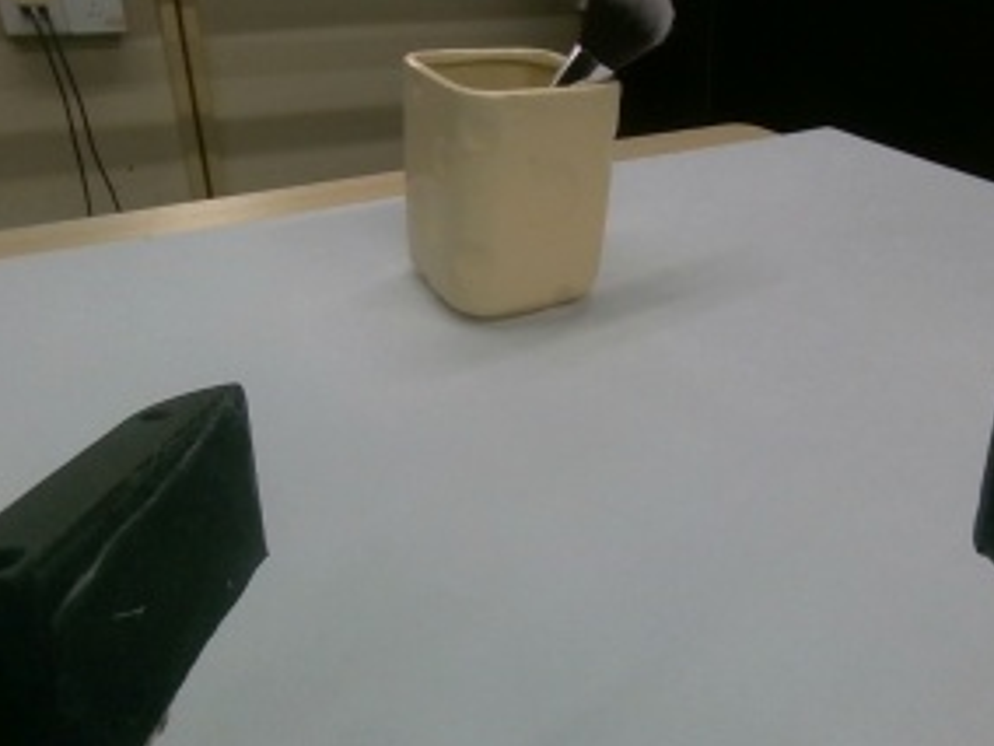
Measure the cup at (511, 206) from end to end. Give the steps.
Real size ≈ 13.3 cm
Endpoints: (511, 50), (511, 313)
Size in pixels = 313 - 50 = 263 px
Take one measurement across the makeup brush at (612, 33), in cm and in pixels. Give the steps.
Real size ≈ 3.1 cm
Endpoints: (581, 21), (649, 48)
Size in pixels = sqrt((649 - 581)^2 + (48 - 21)^2) = 73 px
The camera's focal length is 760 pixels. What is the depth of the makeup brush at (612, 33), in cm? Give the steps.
Depth = focal length * real size / size in pixels = 760 * 3.1 / 73 = 32.3 cm
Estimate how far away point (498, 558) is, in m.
0.242
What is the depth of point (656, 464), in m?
0.287
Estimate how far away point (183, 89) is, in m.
1.379
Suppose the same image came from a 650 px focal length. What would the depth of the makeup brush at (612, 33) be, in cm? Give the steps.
Depth = focal length * real size / size in pixels = 650 * 3.1 / 73 = 27.6 cm
